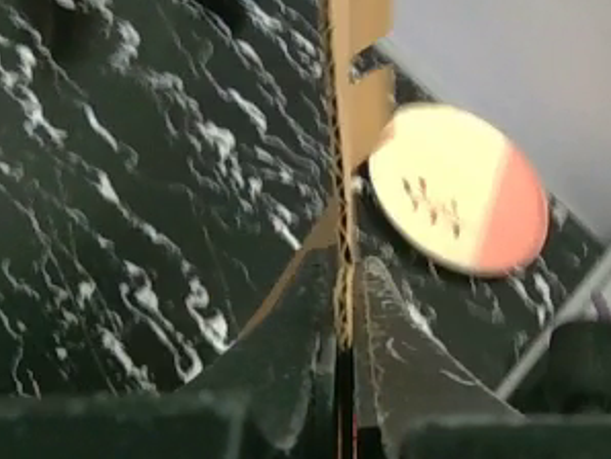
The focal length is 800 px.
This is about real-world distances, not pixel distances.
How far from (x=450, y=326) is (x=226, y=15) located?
16.30 inches

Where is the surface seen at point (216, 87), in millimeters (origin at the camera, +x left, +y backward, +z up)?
(90, -814, 146)

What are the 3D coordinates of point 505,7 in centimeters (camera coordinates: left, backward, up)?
(-22.3, -86.2, 24.8)

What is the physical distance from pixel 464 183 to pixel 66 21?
43.9 centimetres

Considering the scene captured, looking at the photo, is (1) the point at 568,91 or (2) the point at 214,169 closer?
(2) the point at 214,169

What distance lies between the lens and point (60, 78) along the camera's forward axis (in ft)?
2.47

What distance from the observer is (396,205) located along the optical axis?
79.5 centimetres

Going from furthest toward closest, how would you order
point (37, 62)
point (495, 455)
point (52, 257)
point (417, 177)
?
1. point (417, 177)
2. point (37, 62)
3. point (52, 257)
4. point (495, 455)

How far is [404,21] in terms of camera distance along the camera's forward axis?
0.96 m

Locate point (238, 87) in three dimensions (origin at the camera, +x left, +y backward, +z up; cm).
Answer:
(6.8, -82.4, 14.8)

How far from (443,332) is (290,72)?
324mm

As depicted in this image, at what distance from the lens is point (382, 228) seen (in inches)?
30.93

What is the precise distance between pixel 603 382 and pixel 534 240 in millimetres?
261

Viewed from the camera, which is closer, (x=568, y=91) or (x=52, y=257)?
(x=52, y=257)

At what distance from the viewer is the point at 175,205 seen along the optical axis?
72.3 centimetres

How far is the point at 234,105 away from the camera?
0.81 metres

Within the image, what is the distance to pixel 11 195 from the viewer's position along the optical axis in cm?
67.6

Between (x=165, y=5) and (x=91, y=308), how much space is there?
1.188 ft

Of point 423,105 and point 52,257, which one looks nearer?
point 52,257

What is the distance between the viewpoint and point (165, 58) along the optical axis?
0.81 m

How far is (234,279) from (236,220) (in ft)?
0.20

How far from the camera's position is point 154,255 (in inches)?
27.20

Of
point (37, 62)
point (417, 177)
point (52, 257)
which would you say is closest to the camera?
point (52, 257)
